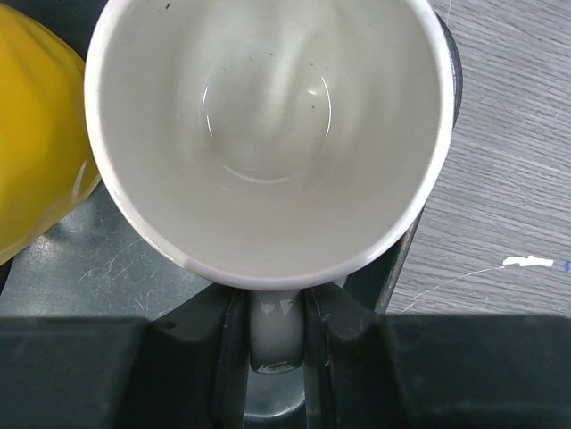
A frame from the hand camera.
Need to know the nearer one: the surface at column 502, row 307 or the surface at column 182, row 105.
the surface at column 182, row 105
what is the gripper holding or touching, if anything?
the cup's handle
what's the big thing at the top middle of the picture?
it's an empty white cup seen from above.
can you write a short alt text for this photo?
a top-down view of a robot gripper at the handle of a white cup, with something yellow beside it on a dark tray.
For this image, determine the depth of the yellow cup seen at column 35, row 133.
8.5 cm
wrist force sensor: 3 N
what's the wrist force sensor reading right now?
3 N
